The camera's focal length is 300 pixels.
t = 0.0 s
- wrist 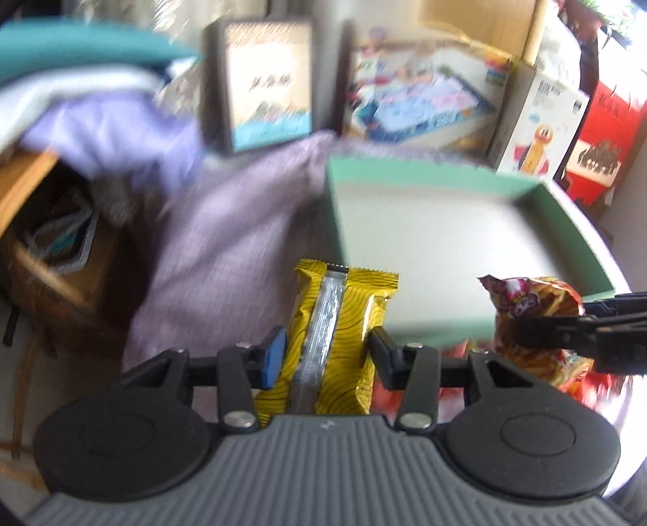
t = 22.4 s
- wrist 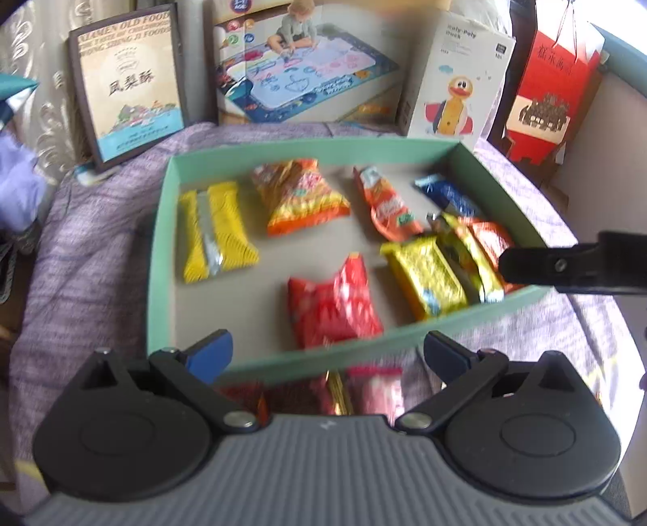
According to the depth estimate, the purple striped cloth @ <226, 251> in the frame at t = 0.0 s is 30 centimetres from the camera.
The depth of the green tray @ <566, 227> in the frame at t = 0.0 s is 37 centimetres.
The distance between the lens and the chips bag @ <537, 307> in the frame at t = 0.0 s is 14 centimetres.
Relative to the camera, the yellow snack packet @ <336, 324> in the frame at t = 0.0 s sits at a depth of 14 centimetres.
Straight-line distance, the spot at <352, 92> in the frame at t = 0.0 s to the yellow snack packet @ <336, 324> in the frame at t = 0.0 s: 45 centimetres.
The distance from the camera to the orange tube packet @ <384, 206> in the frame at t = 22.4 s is 33 centimetres.
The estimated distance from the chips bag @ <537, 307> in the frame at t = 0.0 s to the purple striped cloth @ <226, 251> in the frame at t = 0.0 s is 28 centimetres.
